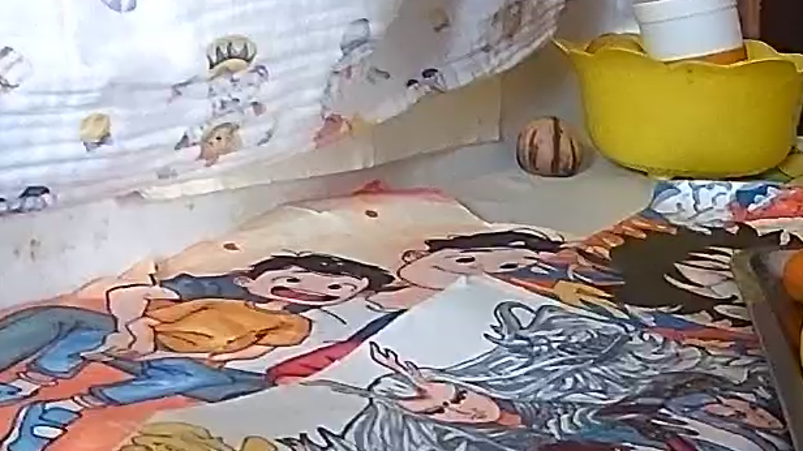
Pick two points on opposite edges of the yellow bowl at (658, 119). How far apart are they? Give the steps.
Actual span ~ 16.8 cm
Opposite edges: (583, 101), (800, 112)
Apparent span = sqrt((800 - 583)**2 + (112 - 101)**2) = 217 px
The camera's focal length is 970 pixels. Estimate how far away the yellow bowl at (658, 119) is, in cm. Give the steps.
Distance from the camera = focal length * actual span / apparent span = 970 * 16.8 / 217 = 75.1 cm
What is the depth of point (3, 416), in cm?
31.0
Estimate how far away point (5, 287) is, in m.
0.406
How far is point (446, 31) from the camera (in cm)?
63.1
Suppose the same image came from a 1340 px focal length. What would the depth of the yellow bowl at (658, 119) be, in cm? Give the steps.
Distance from the camera = focal length * actual span / apparent span = 1340 * 16.8 / 217 = 103.7 cm
